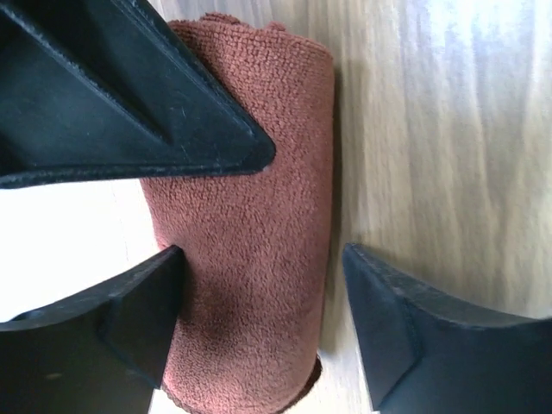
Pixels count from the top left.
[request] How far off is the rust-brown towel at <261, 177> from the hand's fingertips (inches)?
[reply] 1.5 inches
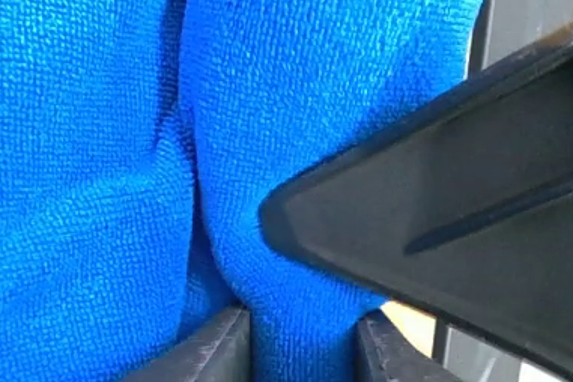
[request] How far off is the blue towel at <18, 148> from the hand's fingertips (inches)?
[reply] 2.9 inches
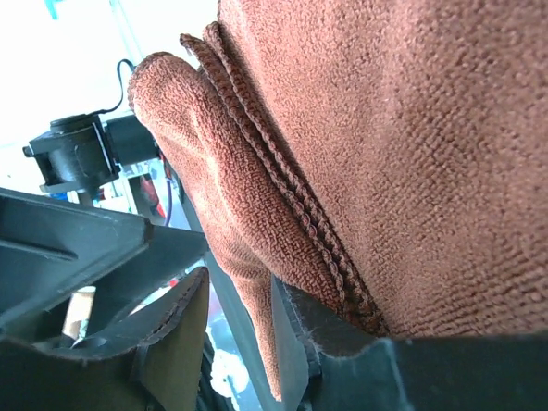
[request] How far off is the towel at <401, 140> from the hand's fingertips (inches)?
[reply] 3.4 inches
